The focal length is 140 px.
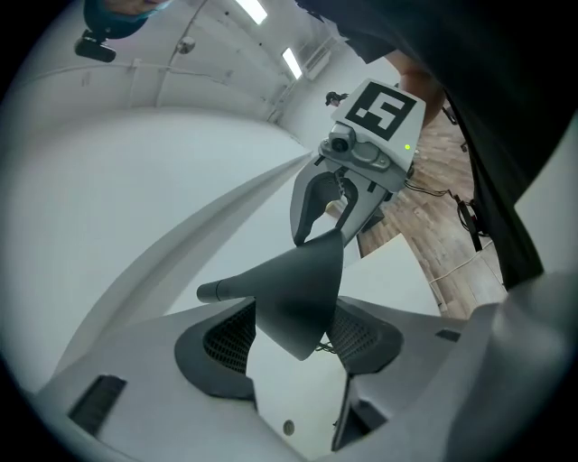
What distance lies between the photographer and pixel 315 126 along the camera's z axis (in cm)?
318.2

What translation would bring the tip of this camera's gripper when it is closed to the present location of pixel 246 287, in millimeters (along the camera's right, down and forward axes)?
(-53, 5, 21)

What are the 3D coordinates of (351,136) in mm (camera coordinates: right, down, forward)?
(59, -90, 109)

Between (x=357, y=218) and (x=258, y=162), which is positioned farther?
(x=258, y=162)

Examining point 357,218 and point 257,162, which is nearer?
point 357,218

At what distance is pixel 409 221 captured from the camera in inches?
47.43

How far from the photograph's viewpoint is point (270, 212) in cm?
106.8

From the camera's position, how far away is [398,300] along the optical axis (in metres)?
0.337

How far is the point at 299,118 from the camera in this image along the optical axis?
10.626 feet

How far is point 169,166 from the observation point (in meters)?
0.552

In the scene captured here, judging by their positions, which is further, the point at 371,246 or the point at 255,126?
the point at 255,126

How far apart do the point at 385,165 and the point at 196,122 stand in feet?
5.813

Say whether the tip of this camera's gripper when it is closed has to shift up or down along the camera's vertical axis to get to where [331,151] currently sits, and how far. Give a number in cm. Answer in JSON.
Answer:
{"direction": "up", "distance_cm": 14.0}

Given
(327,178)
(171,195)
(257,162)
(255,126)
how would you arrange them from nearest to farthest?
(327,178), (171,195), (257,162), (255,126)

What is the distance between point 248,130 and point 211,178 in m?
1.544

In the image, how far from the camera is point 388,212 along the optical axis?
5.178 feet

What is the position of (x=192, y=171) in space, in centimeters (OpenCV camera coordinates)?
(-54.3, -33.0, 63.5)

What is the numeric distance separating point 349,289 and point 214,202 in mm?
767

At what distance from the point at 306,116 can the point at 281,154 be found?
2.666 m

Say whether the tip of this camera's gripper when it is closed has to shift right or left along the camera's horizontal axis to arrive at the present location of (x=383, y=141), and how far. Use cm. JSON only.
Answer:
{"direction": "right", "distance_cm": 7.5}

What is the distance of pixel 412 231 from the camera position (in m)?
1.120

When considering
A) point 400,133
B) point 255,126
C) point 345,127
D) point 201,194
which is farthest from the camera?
point 255,126

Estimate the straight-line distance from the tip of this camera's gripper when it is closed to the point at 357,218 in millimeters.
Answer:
90

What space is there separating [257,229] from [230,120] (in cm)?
191.6

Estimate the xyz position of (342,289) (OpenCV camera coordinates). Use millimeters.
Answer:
(247, 275, 585)

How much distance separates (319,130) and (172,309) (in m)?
4.321

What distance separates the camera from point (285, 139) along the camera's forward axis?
2.614 m
